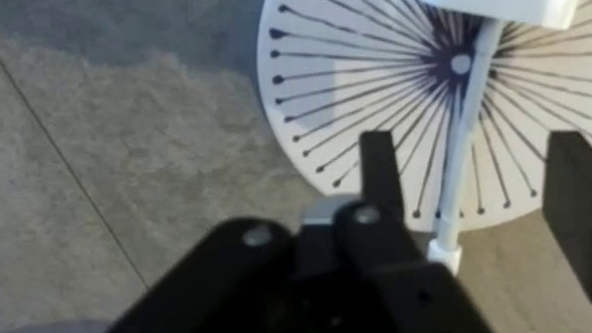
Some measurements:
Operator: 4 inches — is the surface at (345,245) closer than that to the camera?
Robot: no
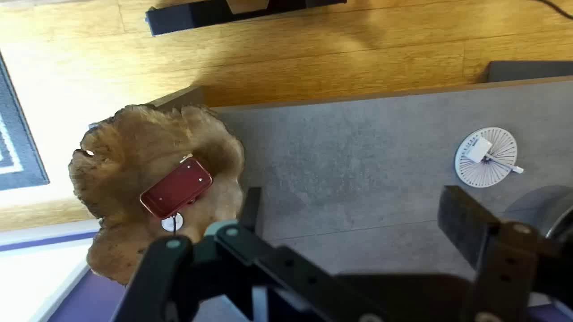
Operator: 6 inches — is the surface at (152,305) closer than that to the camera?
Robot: yes
